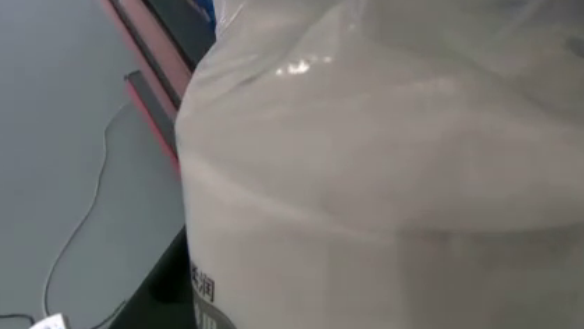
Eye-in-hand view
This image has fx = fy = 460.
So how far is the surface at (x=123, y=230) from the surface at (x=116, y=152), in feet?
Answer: 1.1
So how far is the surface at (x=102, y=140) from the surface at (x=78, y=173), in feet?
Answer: 0.5
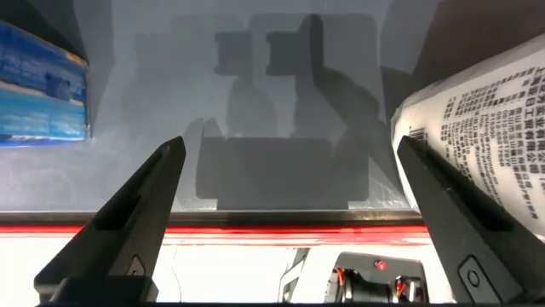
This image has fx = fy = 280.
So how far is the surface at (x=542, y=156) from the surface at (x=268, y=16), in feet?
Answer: 0.5
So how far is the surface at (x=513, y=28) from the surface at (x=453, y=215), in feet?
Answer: 0.5
